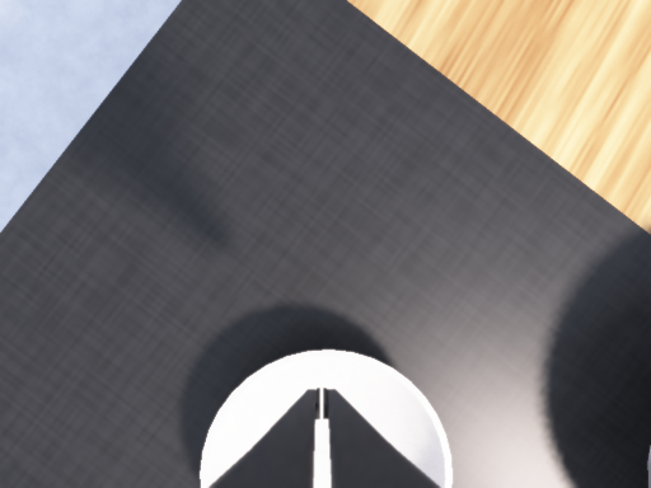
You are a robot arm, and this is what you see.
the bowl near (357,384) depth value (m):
0.225
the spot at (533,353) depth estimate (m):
0.234
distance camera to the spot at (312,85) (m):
0.233
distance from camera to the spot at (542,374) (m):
0.234
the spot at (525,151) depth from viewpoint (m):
0.235
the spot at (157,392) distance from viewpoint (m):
0.231
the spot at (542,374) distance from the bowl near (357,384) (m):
0.100
